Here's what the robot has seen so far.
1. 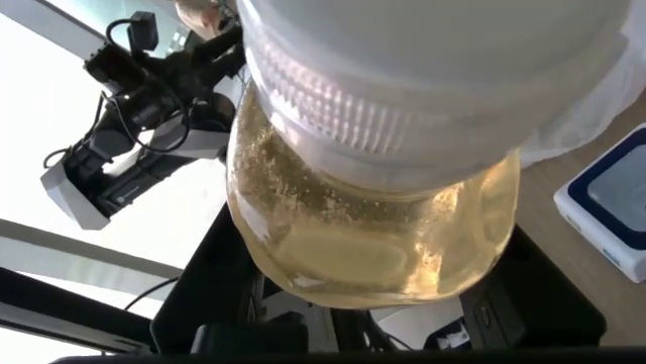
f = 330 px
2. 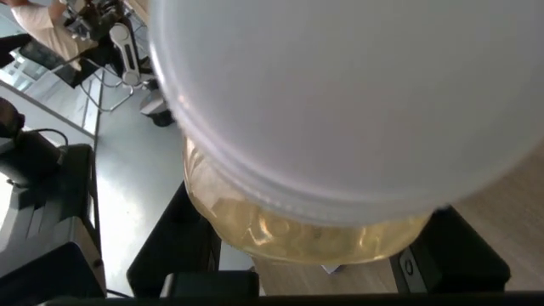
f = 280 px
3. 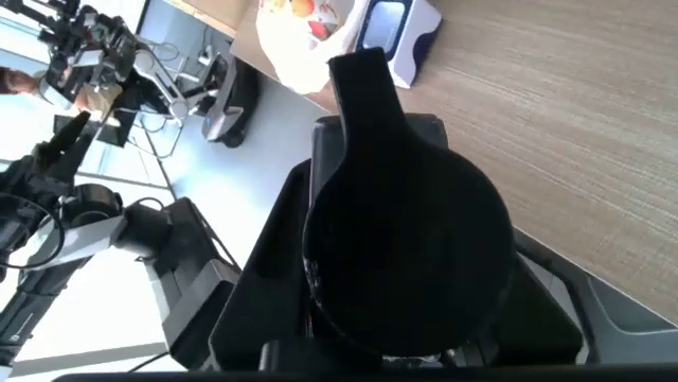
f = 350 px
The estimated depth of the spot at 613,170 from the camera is 0.278m.
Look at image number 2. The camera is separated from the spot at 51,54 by 2.222m.
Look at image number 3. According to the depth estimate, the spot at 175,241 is 0.557m from the camera.
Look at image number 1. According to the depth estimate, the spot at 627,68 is 0.357m from the camera.
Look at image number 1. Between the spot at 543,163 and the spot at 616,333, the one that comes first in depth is the spot at 616,333.
